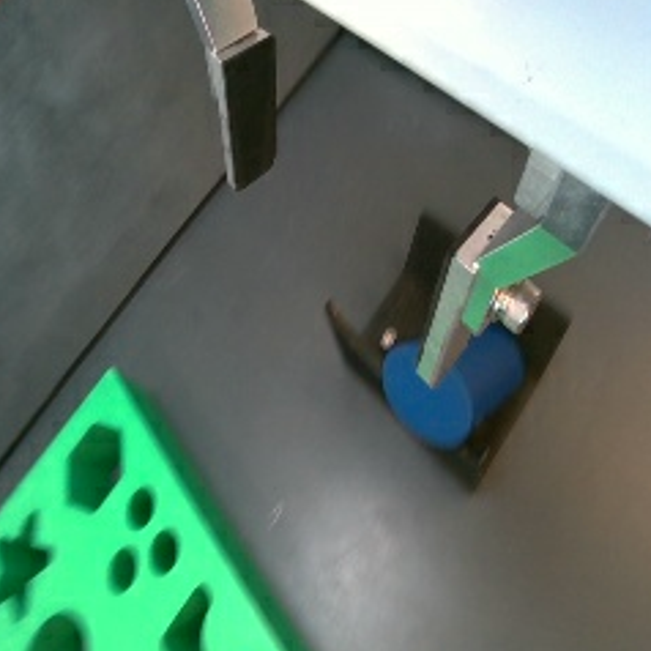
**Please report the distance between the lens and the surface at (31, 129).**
0.376 m.

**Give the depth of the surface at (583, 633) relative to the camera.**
0.257 m.

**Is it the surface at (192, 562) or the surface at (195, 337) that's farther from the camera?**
The surface at (195, 337).

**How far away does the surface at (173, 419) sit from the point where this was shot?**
0.369 m.

